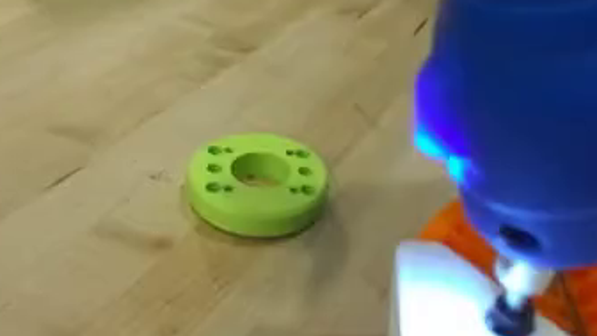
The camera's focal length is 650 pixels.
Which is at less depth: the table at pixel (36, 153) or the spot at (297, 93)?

The table at pixel (36, 153), it seems.

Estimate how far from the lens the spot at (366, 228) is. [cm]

Around 41.9 cm.

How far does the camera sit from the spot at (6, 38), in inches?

Close to 22.2 in.

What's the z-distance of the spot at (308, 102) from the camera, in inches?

21.1 in from the camera.

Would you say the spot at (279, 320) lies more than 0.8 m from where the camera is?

no

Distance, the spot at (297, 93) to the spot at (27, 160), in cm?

Roughly 21.2 cm.

